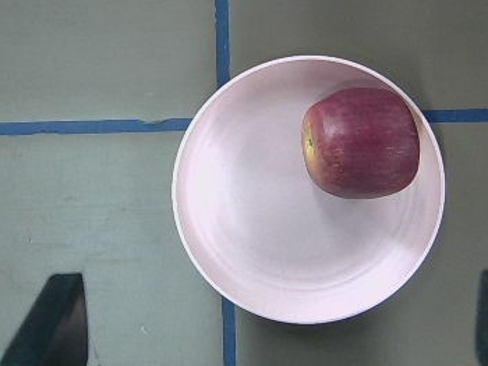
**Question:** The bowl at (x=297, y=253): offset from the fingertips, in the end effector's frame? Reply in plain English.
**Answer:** The TCP reaches the bowl at (x=297, y=253) after a tool-frame translation of 3.0 cm right, 12.3 cm down and 32.2 cm forward.

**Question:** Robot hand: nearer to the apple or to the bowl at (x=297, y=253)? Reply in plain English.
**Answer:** The jaws are nearer to one of the apple and the bowl, namely the apple.

